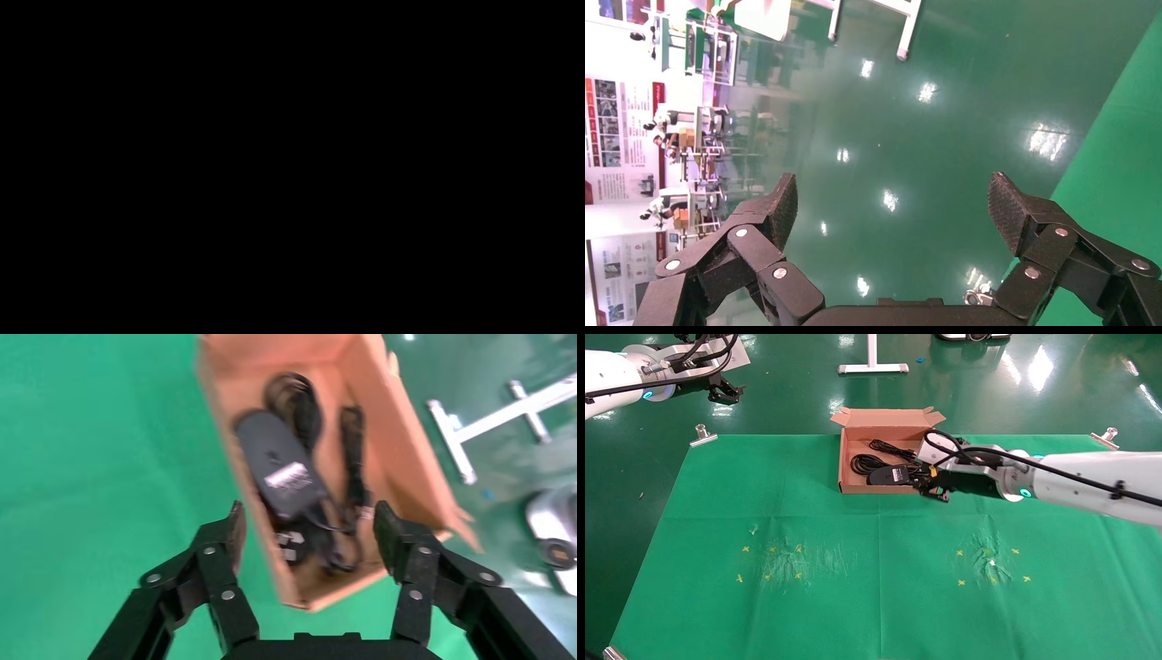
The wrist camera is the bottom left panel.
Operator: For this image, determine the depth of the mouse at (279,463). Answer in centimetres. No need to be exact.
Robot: 26 centimetres
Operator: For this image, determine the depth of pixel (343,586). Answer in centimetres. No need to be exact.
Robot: 27 centimetres
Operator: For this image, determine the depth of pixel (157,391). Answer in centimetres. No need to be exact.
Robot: 28 centimetres
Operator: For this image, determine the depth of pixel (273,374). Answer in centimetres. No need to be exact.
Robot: 32 centimetres
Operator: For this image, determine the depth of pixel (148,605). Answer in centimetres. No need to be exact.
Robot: 9 centimetres
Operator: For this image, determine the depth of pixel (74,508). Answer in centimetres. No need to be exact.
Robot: 23 centimetres
